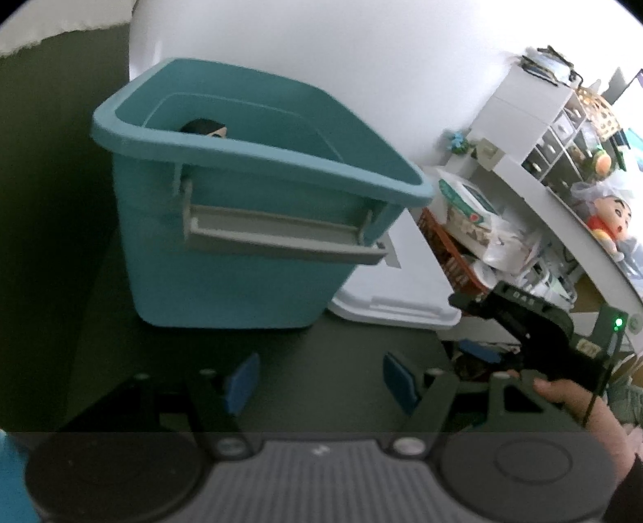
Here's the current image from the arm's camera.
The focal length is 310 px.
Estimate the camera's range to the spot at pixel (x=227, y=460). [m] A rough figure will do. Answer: 0.05 m
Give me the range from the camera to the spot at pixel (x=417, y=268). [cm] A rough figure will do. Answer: 36 cm
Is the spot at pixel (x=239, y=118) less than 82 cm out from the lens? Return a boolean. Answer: true
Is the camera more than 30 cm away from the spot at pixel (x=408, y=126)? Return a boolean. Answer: true
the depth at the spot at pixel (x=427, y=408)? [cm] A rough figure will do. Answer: 7 cm
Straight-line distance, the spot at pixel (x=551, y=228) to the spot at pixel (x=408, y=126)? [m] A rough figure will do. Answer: 0.30 m
